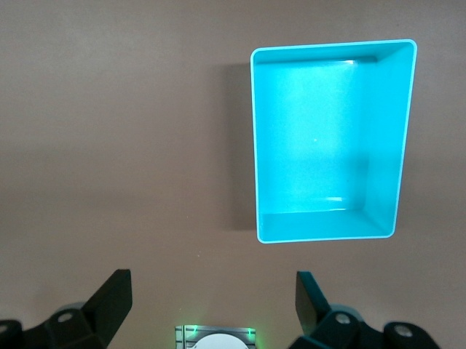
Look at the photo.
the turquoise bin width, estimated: 10.1 inches
